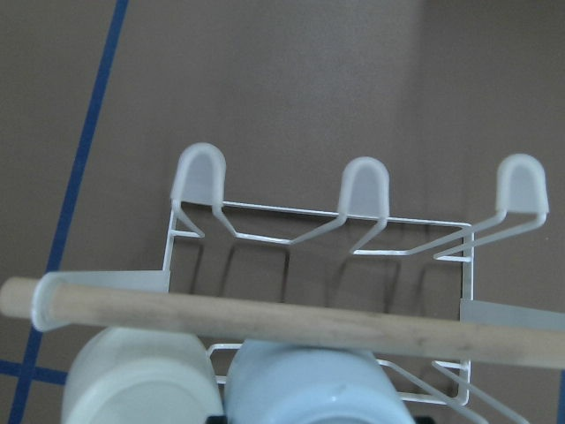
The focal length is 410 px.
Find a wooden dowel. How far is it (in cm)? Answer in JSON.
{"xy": [213, 317], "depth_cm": 13.8}
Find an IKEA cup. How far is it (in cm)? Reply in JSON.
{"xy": [130, 375], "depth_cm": 15.2}
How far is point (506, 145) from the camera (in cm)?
33.0
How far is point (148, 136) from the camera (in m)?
0.326
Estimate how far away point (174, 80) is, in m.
0.332
